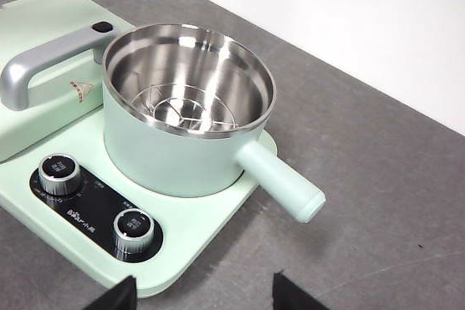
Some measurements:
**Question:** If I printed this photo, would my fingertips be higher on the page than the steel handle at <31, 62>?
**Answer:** no

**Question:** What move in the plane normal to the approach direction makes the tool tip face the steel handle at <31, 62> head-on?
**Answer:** 148 mm to the left, 62 mm up

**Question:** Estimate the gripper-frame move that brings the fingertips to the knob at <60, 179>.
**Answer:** 122 mm to the left, 30 mm down, 200 mm forward

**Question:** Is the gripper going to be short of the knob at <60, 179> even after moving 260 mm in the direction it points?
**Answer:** no

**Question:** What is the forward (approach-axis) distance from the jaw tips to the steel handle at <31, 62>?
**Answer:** 241 mm

